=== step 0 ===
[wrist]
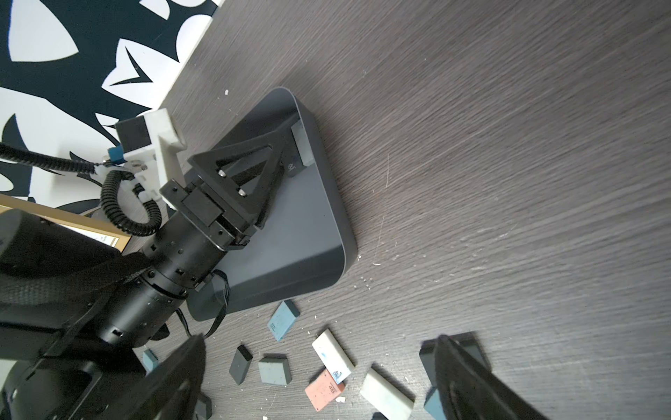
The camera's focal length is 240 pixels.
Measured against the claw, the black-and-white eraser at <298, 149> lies left.
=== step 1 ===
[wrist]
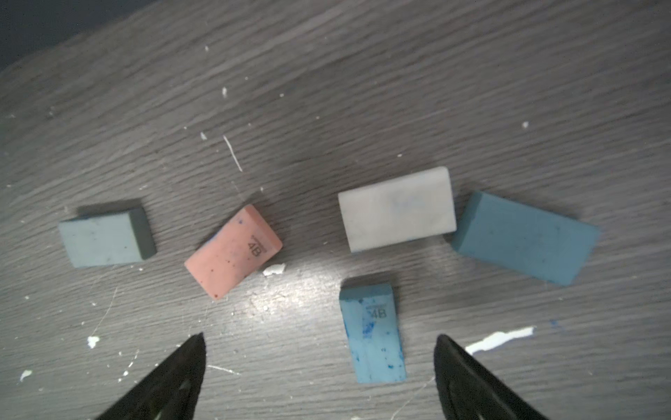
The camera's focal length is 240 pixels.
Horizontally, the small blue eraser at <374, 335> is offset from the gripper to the right.
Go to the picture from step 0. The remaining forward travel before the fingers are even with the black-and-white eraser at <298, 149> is 197 mm.
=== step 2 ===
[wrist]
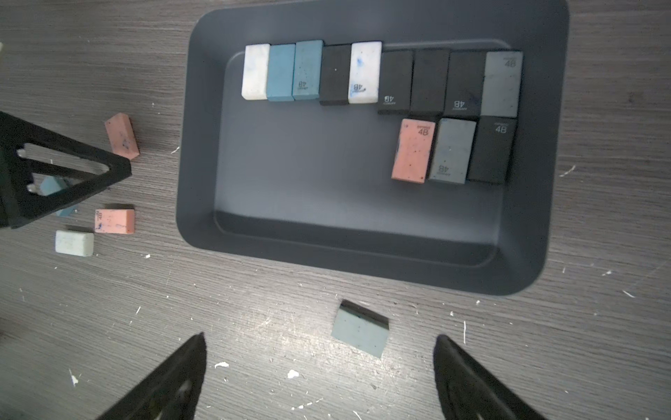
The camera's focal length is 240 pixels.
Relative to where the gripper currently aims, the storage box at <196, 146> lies 117 mm to the left and 42 mm up.
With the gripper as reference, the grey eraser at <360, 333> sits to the right.
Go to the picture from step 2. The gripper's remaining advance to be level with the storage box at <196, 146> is 150 mm.
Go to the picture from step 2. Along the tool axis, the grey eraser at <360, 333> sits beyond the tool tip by 73 mm.
